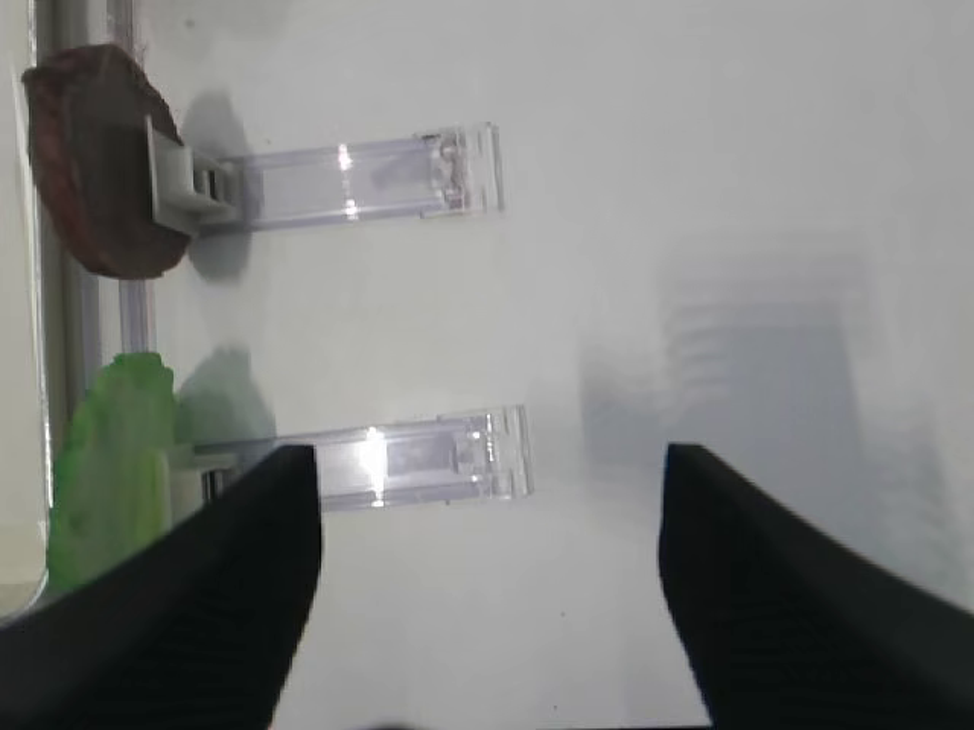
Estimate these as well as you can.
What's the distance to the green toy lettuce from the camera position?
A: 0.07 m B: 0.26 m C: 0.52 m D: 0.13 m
B
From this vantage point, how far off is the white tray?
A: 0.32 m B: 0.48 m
A
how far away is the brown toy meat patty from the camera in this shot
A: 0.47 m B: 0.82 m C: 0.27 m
C
